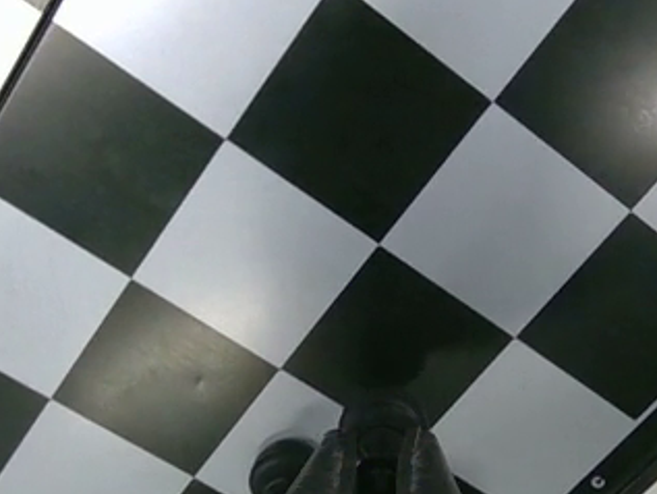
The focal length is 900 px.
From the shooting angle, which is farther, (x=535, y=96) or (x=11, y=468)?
(x=11, y=468)

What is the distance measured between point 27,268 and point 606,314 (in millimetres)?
105

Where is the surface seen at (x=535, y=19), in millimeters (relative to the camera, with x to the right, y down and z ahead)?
(33, -36, 143)

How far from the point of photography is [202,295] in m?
0.165

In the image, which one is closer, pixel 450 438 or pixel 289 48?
pixel 289 48

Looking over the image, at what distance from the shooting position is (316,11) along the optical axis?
14.5cm

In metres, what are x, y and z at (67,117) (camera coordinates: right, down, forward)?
(-0.042, -0.021, 0.154)

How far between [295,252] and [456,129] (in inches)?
1.40

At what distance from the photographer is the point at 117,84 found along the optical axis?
0.152 metres

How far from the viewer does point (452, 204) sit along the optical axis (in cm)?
15.6

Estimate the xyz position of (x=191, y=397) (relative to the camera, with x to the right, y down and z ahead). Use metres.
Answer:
(-0.026, 0.029, 0.174)

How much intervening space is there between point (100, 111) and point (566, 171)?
0.078 meters

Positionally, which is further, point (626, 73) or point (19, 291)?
point (19, 291)

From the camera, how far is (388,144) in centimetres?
15.2

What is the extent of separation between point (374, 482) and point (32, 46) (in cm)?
8.7

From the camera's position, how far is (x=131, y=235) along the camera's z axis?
0.531 ft

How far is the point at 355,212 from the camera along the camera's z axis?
0.158 meters

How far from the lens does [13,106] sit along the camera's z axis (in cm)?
15.4

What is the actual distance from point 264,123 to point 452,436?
0.232 feet

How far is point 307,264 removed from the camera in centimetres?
16.2
